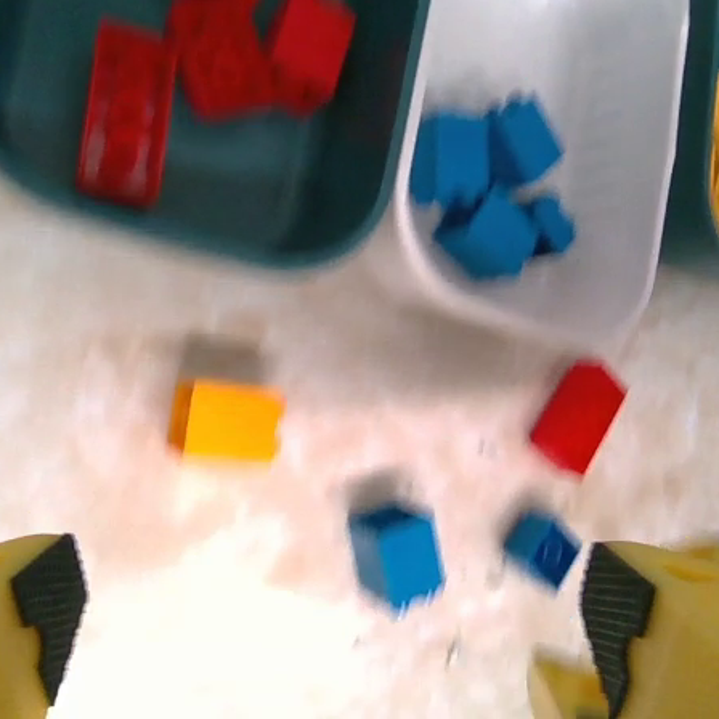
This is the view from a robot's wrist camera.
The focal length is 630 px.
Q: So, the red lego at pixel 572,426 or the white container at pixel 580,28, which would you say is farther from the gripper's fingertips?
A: the white container
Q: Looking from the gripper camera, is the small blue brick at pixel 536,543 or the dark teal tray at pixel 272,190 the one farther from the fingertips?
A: the small blue brick
